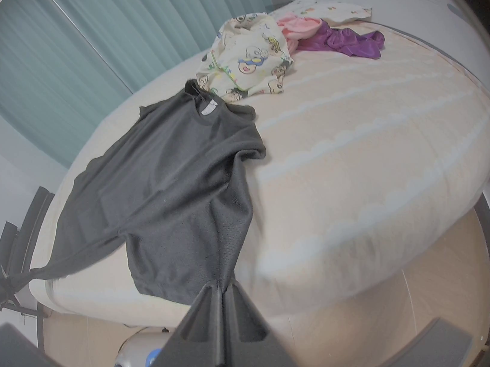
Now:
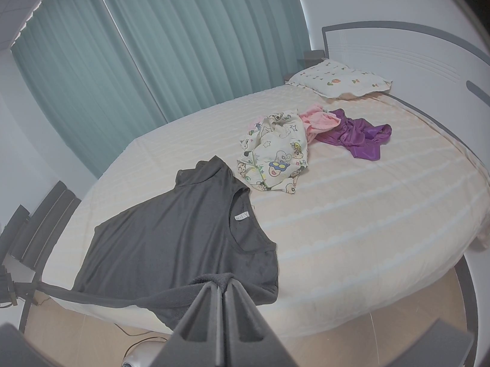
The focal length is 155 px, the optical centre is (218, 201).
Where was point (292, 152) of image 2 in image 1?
[267, 48]
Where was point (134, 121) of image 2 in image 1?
[101, 103]
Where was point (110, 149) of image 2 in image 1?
[83, 139]
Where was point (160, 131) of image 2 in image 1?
[126, 102]
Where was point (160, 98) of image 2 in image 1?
[122, 72]
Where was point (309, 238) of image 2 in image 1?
[324, 133]
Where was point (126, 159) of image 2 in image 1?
[93, 139]
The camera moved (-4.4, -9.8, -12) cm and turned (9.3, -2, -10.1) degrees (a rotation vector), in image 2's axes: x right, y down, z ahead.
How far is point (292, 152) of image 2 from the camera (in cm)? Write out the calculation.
Same point in image 1: (267, 48)
Lens distortion: too large to triangulate
Depth by eye ≈ 35.6 cm
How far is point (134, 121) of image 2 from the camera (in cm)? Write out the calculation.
Same point in image 1: (101, 103)
Lens distortion: too large to triangulate
Depth by eye ≈ 160.5 cm
